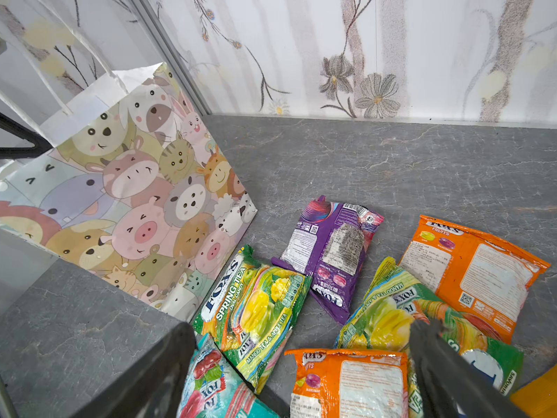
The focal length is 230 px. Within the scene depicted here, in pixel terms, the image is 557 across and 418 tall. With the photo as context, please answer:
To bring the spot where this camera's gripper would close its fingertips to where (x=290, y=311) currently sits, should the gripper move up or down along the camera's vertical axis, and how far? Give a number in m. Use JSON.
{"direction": "down", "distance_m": 0.076}

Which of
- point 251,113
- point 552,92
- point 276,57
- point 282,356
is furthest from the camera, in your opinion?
point 251,113

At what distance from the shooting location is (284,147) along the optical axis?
1.850 feet

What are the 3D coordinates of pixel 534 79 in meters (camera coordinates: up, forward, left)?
(0.203, 0.351, -0.430)

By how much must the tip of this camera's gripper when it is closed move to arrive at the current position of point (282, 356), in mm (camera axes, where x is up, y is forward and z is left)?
(-129, 212, 1)

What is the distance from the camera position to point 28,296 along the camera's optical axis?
22.03 inches

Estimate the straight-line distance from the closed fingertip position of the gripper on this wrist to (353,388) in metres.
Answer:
0.181

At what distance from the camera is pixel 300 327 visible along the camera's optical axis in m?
0.320

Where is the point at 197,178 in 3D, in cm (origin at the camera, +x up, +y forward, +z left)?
(3.9, 33.0, 10.7)

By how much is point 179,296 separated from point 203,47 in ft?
2.068

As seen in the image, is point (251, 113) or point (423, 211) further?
point (251, 113)

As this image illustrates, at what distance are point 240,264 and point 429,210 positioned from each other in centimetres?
29.8

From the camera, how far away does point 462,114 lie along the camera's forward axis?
0.442 m

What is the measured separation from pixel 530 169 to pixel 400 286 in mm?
285

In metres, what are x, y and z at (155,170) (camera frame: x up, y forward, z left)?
(0.041, 0.276, 0.136)

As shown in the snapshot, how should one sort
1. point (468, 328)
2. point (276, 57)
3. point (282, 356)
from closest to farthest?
point (468, 328) → point (282, 356) → point (276, 57)

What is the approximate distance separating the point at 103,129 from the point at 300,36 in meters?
0.457

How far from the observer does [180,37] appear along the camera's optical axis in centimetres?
68.4

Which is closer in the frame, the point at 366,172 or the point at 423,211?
the point at 423,211

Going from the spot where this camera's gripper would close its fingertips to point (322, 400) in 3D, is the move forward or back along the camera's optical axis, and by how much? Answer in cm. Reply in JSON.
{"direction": "forward", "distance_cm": 13.9}

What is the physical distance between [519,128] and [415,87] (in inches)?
7.53

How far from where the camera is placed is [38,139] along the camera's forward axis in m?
0.290

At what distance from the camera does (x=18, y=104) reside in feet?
1.763

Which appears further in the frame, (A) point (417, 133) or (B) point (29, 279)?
(B) point (29, 279)

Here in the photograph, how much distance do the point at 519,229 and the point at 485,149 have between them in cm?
15.1

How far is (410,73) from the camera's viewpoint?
17.51 inches

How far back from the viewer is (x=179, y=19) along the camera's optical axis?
0.645 m
